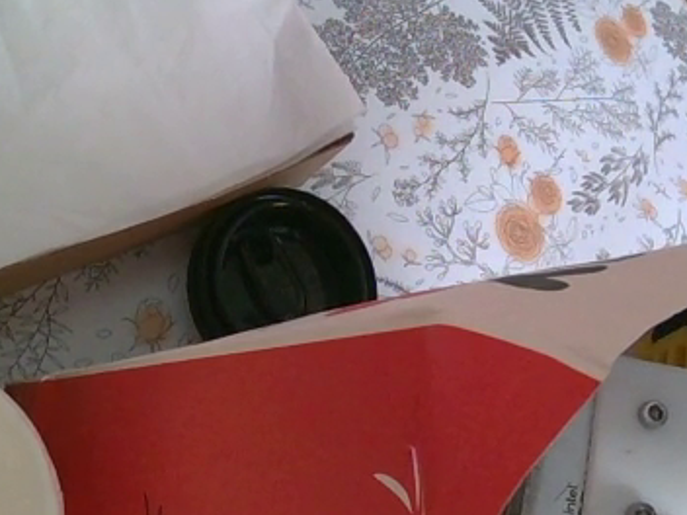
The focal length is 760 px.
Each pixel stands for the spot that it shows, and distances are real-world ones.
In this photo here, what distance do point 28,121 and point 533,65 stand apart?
35.2cm

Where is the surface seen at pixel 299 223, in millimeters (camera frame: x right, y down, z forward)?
(-20, -16, 367)

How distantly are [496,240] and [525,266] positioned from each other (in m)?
0.027

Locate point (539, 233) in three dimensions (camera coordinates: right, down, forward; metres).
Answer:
(0.128, -0.016, 0.488)

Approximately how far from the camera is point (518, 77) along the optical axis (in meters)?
0.522

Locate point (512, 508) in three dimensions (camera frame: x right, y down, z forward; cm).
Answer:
(3.4, 5.1, 15.0)

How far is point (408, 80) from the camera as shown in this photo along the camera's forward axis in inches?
18.50

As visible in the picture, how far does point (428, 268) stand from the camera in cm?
43.5

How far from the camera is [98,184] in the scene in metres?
0.308

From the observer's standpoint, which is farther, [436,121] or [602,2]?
[602,2]

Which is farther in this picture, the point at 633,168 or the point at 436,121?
the point at 633,168

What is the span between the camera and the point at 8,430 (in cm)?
17.0

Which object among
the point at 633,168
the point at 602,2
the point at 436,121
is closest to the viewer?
the point at 436,121

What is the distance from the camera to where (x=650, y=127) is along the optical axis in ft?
1.914

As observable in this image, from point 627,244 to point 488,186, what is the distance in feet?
0.424

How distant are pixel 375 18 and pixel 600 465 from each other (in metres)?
0.380

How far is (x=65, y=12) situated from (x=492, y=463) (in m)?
0.309

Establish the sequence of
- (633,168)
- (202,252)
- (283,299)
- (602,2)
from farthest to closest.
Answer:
(602,2) > (633,168) > (283,299) > (202,252)

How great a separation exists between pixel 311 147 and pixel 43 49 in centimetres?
11.5

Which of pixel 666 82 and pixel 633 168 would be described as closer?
pixel 633 168

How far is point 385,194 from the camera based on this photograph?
17.15 inches

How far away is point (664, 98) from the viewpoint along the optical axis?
0.606m

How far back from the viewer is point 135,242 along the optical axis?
1.113 feet
